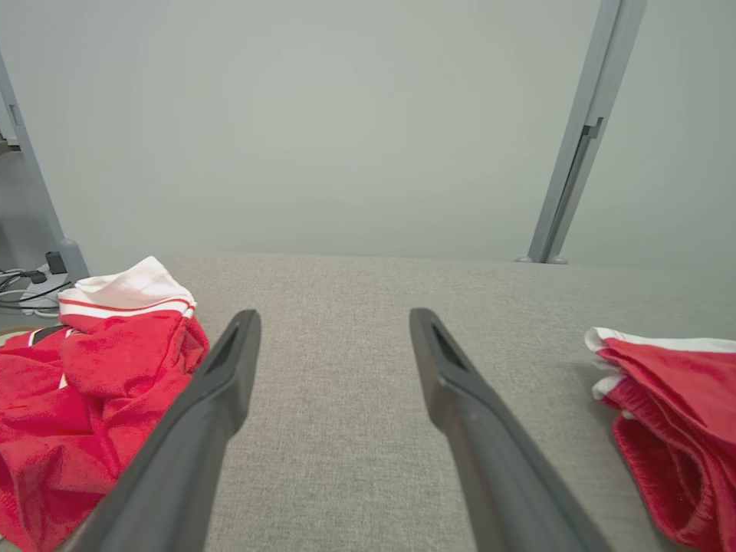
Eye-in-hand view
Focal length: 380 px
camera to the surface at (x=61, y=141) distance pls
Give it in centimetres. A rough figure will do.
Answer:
Around 66 centimetres.
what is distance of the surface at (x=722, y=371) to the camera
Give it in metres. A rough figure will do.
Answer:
Roughly 0.22 metres from the viewpoint.
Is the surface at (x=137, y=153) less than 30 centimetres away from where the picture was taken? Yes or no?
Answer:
No.
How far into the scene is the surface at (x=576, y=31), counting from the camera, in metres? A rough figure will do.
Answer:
Close to 0.59 metres.
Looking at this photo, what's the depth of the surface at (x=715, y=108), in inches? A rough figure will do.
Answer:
It's 25 inches away.
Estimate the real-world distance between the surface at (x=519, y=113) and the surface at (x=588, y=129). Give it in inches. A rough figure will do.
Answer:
Around 5 inches.
